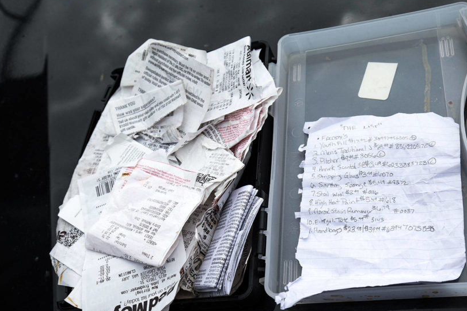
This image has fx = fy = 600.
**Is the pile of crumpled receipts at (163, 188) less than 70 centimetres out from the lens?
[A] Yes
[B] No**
[A] Yes

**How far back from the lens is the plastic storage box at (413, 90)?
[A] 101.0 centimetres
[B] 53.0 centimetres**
[B] 53.0 centimetres

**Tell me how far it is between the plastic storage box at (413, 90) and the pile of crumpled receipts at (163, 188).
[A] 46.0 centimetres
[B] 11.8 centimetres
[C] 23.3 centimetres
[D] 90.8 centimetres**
[C] 23.3 centimetres

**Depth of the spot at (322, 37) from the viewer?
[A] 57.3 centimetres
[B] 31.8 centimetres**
[A] 57.3 centimetres

